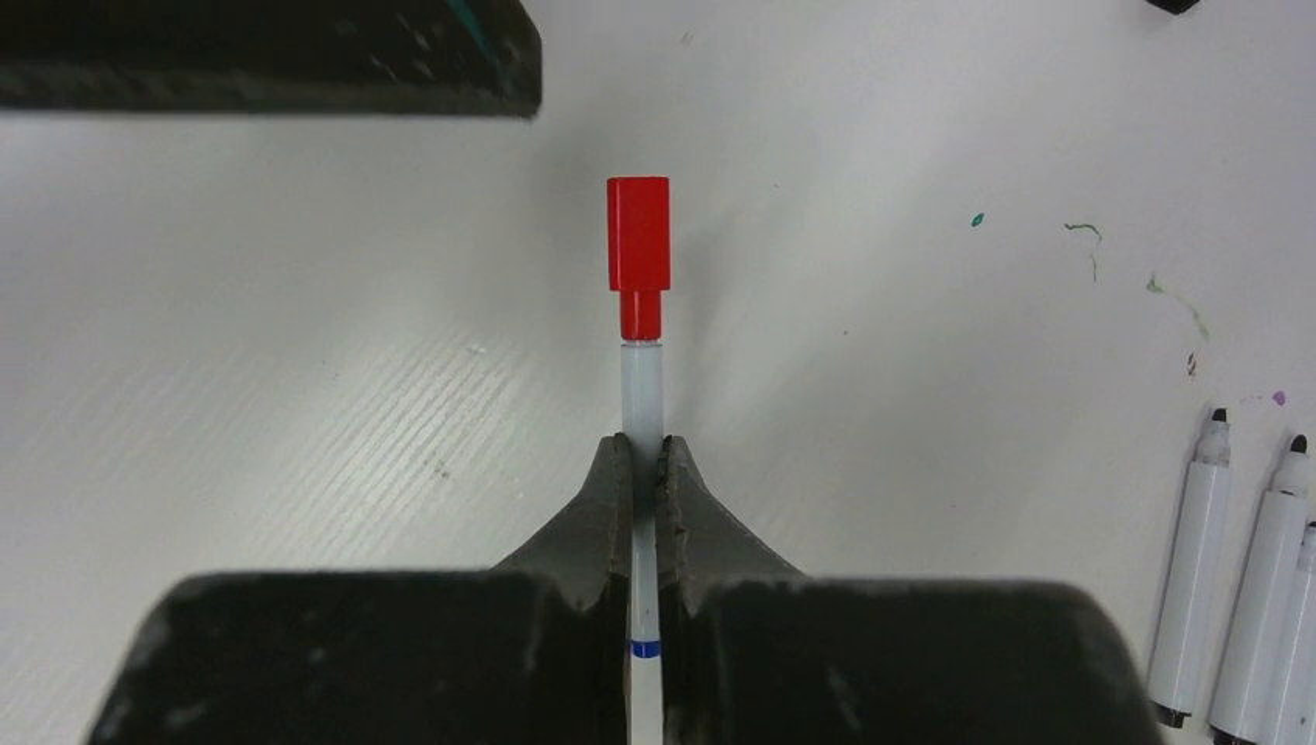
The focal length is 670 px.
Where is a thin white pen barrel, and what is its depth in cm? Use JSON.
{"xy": [1194, 559], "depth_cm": 18.1}
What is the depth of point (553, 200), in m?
0.186
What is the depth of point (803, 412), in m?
0.186
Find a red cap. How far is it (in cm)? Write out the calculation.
Pixel: (637, 193)
Edges: (639, 177), (639, 339)
Span in the image = 339 − 177 = 162 px
Actual span ≈ 3.3 cm
Depth = focal length × actual span ÷ span in the image = 670 × 3.3 ÷ 162 = 13.6 cm
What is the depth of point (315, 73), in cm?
7.4
